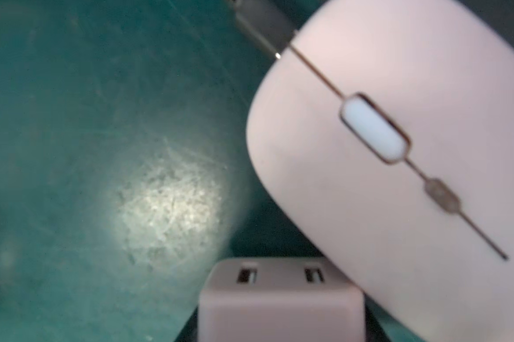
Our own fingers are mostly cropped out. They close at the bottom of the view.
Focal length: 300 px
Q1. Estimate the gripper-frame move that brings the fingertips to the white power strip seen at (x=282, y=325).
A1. 0.2 cm right, then 2.3 cm up, then 1.6 cm back.

